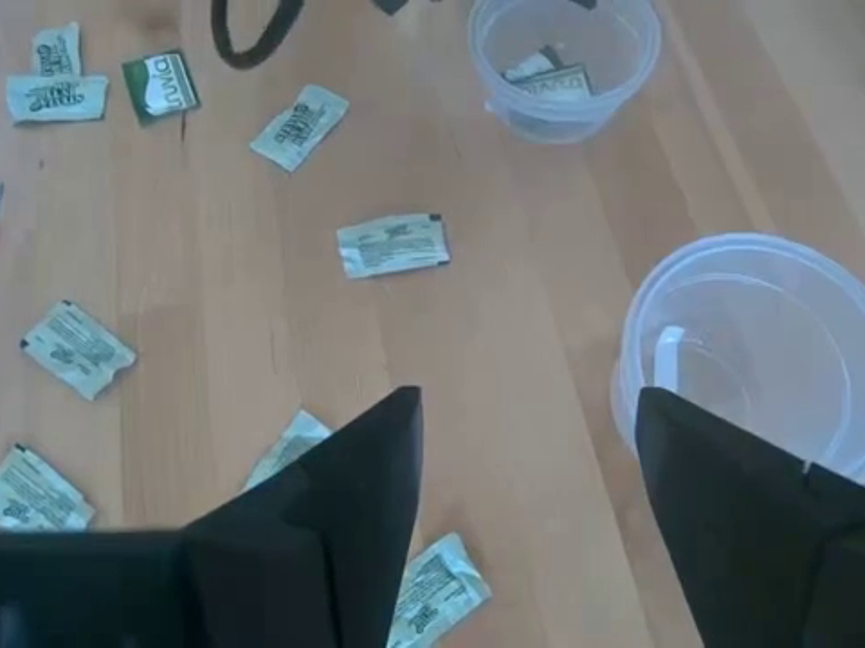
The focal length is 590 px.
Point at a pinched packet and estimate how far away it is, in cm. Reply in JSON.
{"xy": [44, 98], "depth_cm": 37.2}
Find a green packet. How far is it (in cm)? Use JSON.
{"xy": [161, 83], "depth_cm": 37.8}
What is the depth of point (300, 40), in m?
0.390
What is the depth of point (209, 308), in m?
0.323
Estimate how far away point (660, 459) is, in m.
0.093
